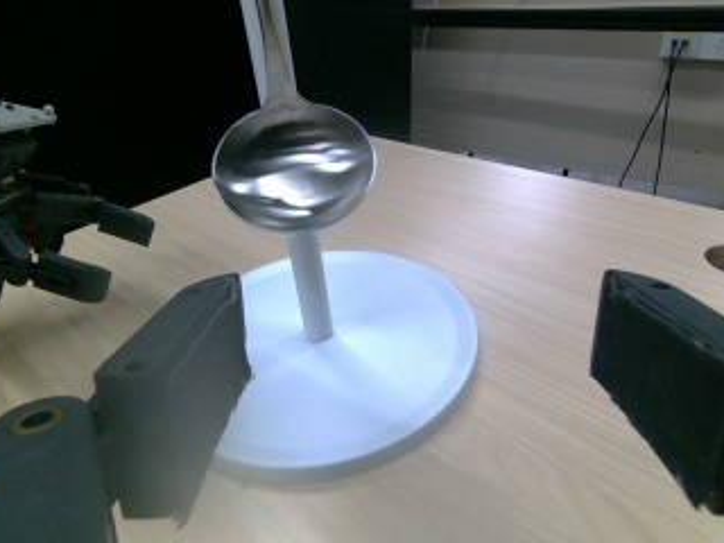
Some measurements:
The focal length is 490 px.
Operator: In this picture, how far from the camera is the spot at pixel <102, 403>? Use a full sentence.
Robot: The distance from the camera to the spot at pixel <102, 403> is 6.6 cm.
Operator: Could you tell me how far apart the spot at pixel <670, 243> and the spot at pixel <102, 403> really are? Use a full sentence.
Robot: Taking depth into account, the spot at pixel <670, 243> and the spot at pixel <102, 403> are 44.5 cm apart.
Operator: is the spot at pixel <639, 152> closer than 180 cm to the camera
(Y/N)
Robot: Y.
